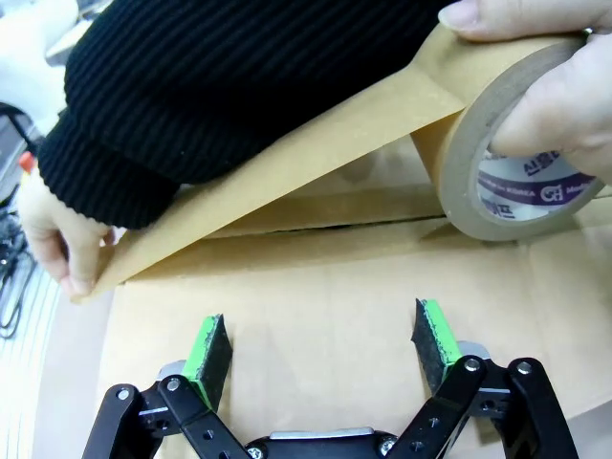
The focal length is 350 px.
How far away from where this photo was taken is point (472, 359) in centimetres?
9.3

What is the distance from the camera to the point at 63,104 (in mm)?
454

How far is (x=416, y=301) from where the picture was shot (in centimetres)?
13.7

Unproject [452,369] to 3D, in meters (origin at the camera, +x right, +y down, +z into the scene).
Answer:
(0.043, 0.039, 0.091)

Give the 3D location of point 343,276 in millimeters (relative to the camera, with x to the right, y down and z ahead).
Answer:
(17, 19, 158)

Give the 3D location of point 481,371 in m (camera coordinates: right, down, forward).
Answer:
(0.051, 0.040, 0.088)

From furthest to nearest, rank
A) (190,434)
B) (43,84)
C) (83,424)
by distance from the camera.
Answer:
(43,84) > (83,424) > (190,434)

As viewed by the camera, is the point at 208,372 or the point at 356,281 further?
the point at 356,281

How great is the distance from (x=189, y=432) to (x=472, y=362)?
0.275ft

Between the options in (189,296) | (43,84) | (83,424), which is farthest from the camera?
(43,84)

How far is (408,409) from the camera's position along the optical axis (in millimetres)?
119

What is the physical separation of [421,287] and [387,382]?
0.046 meters

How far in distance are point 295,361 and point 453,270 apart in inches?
3.26

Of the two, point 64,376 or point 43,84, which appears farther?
point 43,84

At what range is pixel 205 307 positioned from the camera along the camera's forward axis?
15.9 cm

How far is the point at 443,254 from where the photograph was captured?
0.158 meters

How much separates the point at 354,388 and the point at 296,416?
0.083 ft

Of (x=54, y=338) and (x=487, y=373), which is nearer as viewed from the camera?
(x=487, y=373)

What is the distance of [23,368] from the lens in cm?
40.3

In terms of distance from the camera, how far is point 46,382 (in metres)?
0.251

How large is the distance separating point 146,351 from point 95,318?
191 millimetres

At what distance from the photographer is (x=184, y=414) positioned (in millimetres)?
85

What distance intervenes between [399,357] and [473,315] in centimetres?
3.9
